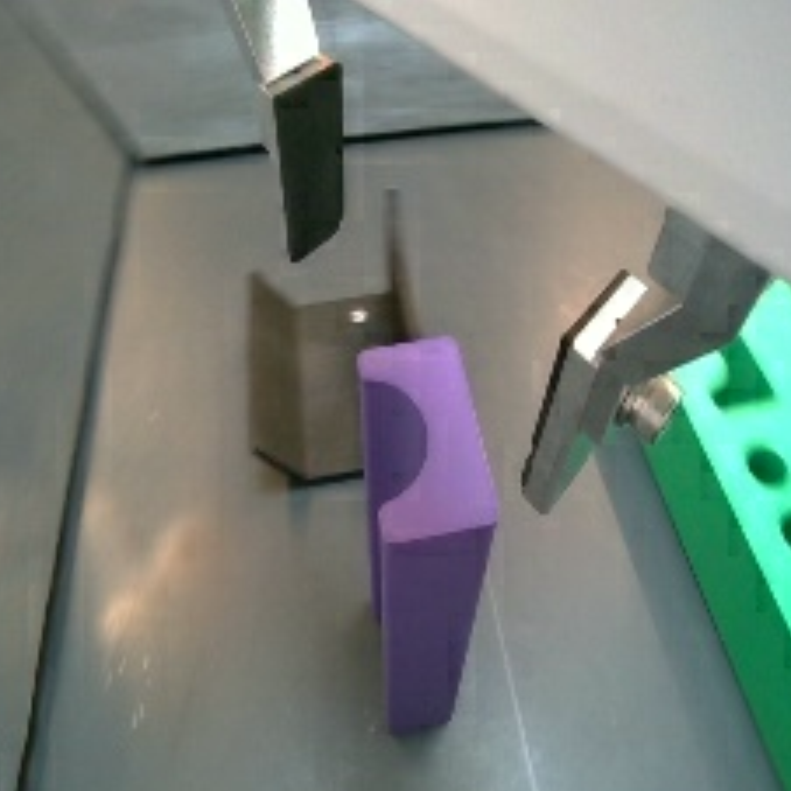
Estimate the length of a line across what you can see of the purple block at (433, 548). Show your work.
Actual size ≈ 15.1 cm
Edge pixels: (421, 342), (444, 719)
Size in pixels = √((444 - 421)² + (719 - 342)²) = 378 px
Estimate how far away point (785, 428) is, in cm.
30.2
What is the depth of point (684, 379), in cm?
31.9
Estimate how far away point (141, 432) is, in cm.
36.9
